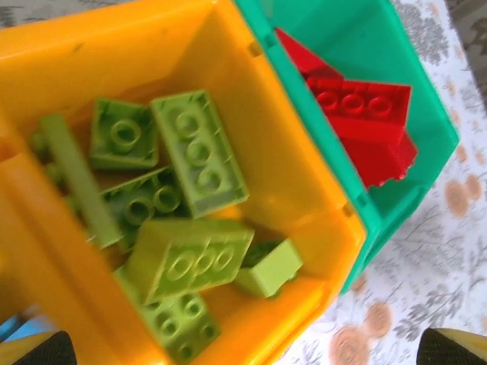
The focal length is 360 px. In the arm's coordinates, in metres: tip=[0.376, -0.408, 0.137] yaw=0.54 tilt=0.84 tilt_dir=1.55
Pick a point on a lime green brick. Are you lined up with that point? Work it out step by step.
Lime green brick: pixel (182, 255)
Spot straight below the gripper: (145, 327)
Error right in the picture ≈ 0.006 m
Error up in the picture ≈ 0.031 m
Picture right, in the arm's axes = (cos(yaw), sin(yaw)) = (cos(0.54), sin(0.54)) = (0.858, 0.514)
Picture up, in the arm's axes = (-sin(yaw), cos(yaw)) = (-0.514, 0.858)
Move = error right × picture right + error up × picture up = 0.006 × (0.858, 0.514) + 0.031 × (-0.514, 0.858) = (-0.011, 0.030) m
New position = tip + move = (0.376, -0.408) + (-0.011, 0.030) = (0.365, -0.378) m
Length of the move = √((-0.011)² + 0.030²) = 0.032 m
Lined up (within 0.02 m)? 0.032 ≥ 0.02, so no
